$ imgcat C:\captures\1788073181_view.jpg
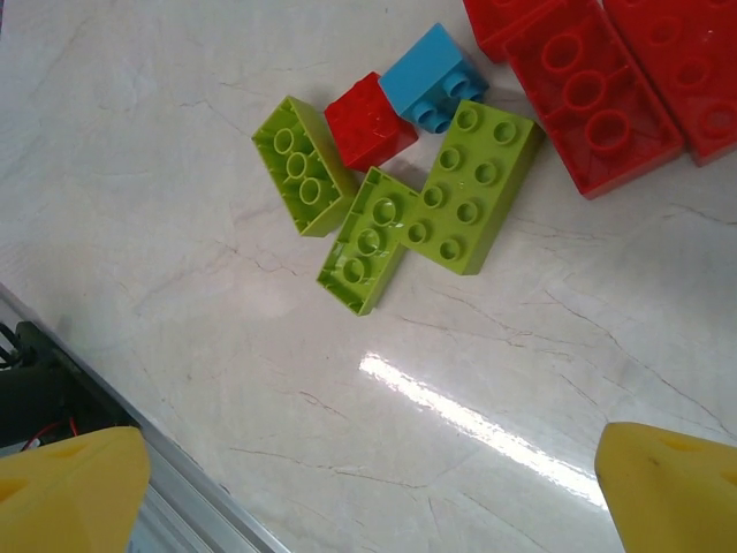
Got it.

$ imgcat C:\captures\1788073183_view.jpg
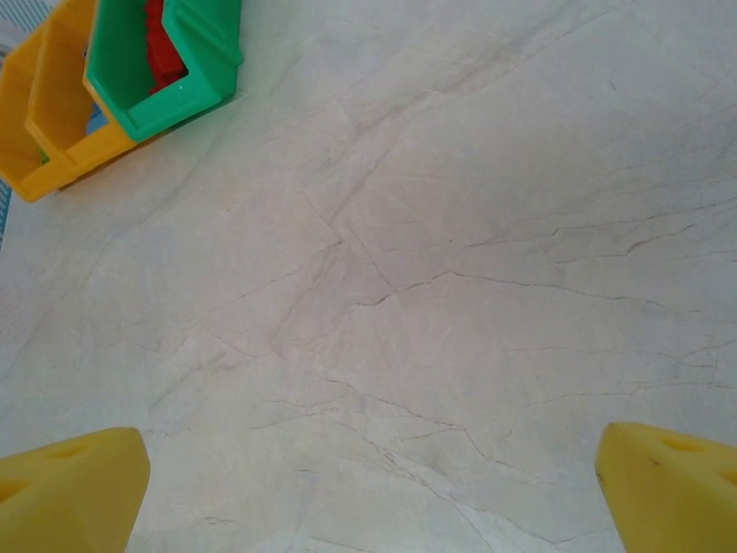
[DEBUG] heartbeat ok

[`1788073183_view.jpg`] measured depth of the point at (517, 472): 21.8 centimeters
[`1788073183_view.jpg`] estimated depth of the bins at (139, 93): 43.8 centimeters
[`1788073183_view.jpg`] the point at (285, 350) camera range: 31.6 centimeters
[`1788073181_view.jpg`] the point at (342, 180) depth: 21.3 centimeters
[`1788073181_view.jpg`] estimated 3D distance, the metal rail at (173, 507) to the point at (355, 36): 33.3 centimeters
